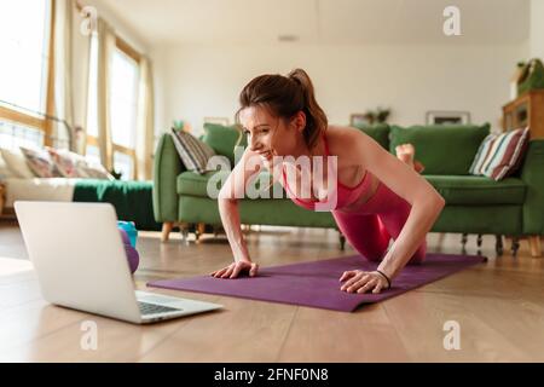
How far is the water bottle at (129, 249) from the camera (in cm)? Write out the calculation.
Opposite edges: (120, 221), (134, 272)
Physical size ≈ 18.3 cm
Apparent size = √((134 − 120)² + (272 − 221)²) = 53 px
Focal length ≈ 510 px
Depth = focal length × physical size / apparent size = 510 × 18.3 / 53 = 176.1 cm
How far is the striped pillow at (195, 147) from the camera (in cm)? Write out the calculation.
Opposite edges: (171, 128), (212, 156)
Physical size ≈ 33.1 cm
Apparent size = √((212 − 171)² + (156 − 128)²) = 50 px
Depth = focal length × physical size / apparent size = 510 × 33.1 / 50 = 337.6 cm
